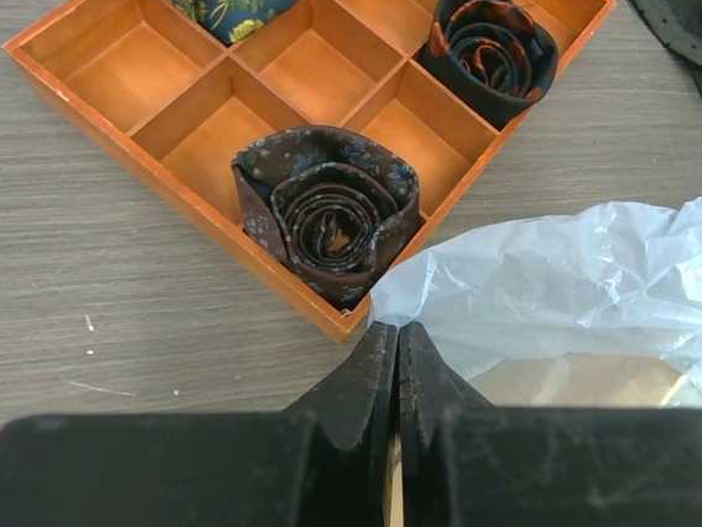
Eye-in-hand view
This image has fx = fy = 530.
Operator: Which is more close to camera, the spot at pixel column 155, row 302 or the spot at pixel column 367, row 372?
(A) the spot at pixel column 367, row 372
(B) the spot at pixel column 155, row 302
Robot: (A) the spot at pixel column 367, row 372
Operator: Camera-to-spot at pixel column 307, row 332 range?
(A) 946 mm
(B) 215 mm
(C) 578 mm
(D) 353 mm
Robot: (D) 353 mm
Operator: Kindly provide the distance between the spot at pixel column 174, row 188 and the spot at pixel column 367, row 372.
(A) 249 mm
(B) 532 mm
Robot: (A) 249 mm
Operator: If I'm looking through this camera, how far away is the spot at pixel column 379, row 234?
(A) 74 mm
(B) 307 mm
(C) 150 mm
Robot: (B) 307 mm
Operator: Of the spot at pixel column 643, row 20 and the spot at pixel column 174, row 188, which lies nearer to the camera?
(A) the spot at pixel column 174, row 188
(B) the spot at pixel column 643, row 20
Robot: (A) the spot at pixel column 174, row 188
